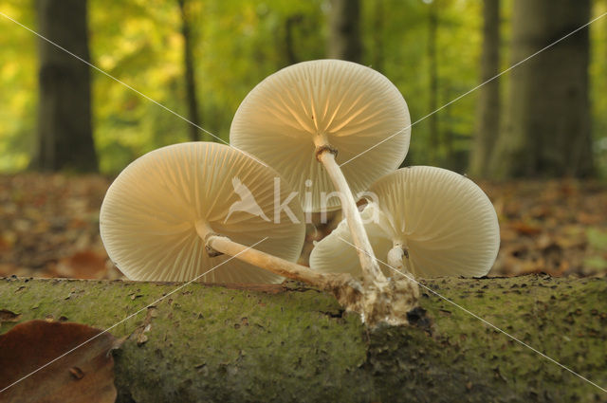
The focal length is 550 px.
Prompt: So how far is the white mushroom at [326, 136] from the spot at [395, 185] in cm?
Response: My estimate is 3.4 cm.

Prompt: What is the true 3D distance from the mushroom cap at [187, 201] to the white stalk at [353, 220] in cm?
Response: Around 5.0 cm, point to point.

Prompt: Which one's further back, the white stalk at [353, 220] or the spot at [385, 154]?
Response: The spot at [385, 154] is the farther one.

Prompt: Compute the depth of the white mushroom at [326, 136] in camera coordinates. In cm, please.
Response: Close to 19.2 cm.

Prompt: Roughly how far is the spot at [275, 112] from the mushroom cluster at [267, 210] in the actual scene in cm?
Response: ~3.3 cm

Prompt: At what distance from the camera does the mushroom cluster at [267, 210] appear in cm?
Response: 17.3 cm.

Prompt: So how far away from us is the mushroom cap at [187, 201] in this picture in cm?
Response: The mushroom cap at [187, 201] sits about 16.4 cm away.

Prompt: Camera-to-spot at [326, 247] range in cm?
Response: 17.4 cm or so.

